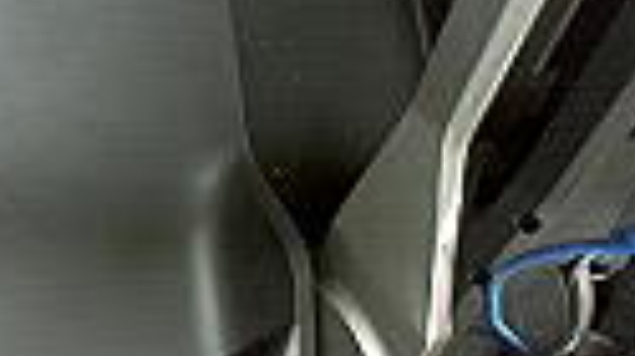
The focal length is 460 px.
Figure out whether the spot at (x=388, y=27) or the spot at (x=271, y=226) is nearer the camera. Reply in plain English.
It looks like the spot at (x=271, y=226) is nearer.

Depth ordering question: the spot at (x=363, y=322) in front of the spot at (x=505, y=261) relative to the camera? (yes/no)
No.

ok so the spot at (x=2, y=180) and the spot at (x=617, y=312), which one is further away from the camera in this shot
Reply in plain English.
The spot at (x=617, y=312) is farther.

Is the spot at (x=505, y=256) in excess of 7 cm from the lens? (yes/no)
Yes.

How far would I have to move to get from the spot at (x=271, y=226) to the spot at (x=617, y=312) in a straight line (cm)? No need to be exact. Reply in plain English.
~113 cm

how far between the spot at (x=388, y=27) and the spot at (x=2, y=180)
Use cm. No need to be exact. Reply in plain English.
My estimate is 26 cm.

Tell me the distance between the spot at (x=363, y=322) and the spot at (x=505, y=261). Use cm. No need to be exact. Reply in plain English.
Somewhere around 7 cm.

